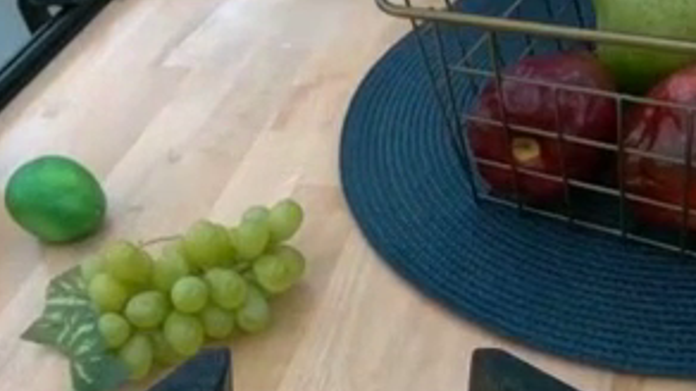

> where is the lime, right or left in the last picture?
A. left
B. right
A
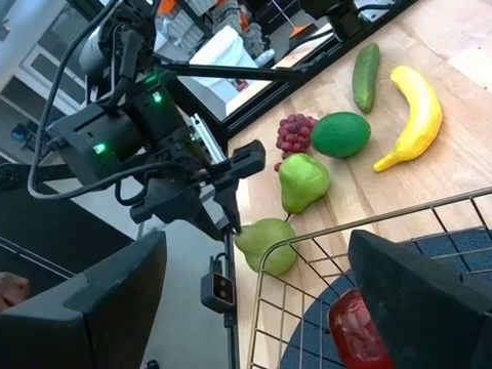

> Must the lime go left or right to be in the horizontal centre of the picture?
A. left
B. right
A
